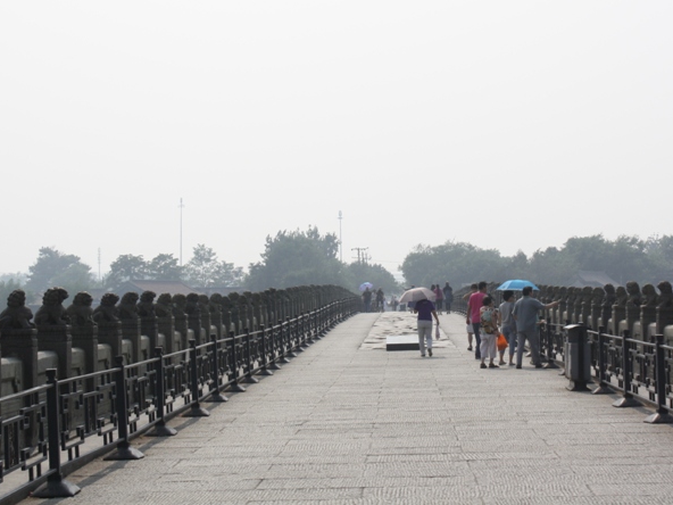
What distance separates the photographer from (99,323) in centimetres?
1386

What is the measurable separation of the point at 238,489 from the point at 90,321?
4994 millimetres

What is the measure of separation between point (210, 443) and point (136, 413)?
0.90m

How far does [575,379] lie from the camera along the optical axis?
51.2ft

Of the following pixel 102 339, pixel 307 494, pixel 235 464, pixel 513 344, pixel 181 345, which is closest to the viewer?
pixel 307 494

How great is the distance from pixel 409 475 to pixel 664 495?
216 centimetres

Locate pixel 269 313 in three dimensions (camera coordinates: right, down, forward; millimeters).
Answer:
(-1933, 1767, 29092)

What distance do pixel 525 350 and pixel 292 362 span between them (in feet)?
19.2

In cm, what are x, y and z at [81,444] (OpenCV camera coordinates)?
(-249, 187, 977)

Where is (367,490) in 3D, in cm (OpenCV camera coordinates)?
(26, 195, 819)

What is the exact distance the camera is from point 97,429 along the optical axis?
31.9 ft

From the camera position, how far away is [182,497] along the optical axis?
8233mm

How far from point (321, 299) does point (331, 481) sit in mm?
35724

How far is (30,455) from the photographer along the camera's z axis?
8278 mm

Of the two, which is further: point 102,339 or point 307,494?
point 102,339

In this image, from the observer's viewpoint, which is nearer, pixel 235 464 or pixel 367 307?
pixel 235 464

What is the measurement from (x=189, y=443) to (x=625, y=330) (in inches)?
239

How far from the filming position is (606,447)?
10.1 m

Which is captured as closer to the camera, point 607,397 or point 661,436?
point 661,436

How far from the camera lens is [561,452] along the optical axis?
988cm

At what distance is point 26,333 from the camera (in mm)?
10652

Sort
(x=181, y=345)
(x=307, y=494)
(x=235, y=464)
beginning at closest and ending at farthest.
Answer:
(x=307, y=494) < (x=235, y=464) < (x=181, y=345)

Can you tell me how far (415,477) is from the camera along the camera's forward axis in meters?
8.74
